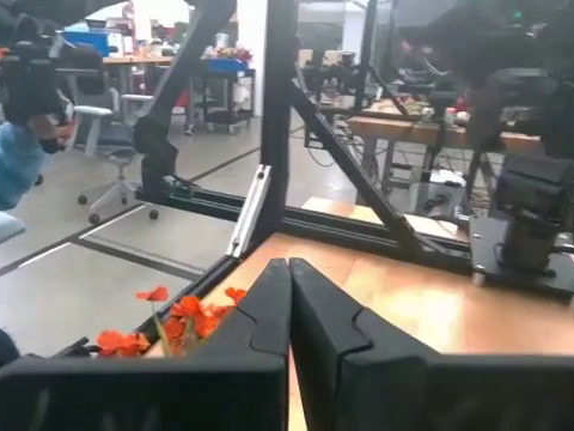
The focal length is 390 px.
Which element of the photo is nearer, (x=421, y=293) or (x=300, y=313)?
(x=300, y=313)

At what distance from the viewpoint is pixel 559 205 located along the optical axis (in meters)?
0.476

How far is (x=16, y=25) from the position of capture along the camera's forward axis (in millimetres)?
403

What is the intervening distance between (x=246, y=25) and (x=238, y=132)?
1.241 m

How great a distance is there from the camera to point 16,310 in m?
1.558

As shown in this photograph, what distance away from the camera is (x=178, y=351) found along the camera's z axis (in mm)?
349

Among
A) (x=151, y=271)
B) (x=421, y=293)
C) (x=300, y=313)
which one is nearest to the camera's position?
(x=300, y=313)

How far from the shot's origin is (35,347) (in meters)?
1.376

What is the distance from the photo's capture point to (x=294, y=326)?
89 mm

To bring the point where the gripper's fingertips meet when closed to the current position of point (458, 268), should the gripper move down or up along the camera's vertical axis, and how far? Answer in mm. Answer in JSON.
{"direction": "down", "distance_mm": 54}

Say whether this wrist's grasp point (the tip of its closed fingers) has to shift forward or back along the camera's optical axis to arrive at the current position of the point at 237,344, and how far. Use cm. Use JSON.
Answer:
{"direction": "back", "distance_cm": 5.0}

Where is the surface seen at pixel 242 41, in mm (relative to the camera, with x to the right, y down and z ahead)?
(-542, -2079, 4584)

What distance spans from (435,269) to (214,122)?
166.80 inches

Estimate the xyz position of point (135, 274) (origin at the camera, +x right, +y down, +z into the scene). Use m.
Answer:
(-0.753, 0.294, 1.874)

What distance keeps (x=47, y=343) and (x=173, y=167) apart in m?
1.148

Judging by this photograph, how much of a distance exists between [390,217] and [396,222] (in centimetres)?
1.1

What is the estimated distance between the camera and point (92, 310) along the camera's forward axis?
1592 mm

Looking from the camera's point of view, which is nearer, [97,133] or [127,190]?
[97,133]

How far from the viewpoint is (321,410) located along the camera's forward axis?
76 millimetres

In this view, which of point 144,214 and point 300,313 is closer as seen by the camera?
point 300,313

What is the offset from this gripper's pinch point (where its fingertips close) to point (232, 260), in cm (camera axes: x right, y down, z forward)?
(-7.7, 4.4, 42.3)

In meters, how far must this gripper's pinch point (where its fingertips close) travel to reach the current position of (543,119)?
0.268

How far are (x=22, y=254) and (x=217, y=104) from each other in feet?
9.739

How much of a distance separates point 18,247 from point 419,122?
216.8 centimetres

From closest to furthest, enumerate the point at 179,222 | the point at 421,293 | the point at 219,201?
1. the point at 421,293
2. the point at 219,201
3. the point at 179,222

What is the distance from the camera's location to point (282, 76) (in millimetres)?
541

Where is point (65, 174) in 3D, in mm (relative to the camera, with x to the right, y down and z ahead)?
(-1924, -358, 3205)
